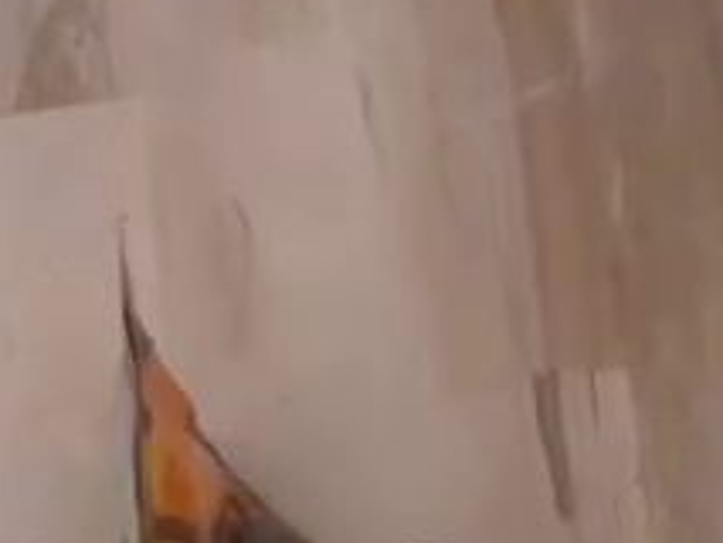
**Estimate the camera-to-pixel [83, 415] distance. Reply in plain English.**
It's about 0.212 m away.

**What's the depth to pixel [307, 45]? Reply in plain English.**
Roughly 0.236 m.

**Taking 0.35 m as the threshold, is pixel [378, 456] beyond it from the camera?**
Nope.

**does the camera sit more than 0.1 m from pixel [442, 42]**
Yep.

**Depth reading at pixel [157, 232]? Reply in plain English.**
I'd say 0.223 m.

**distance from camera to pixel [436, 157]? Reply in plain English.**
I'd estimate 0.230 m.

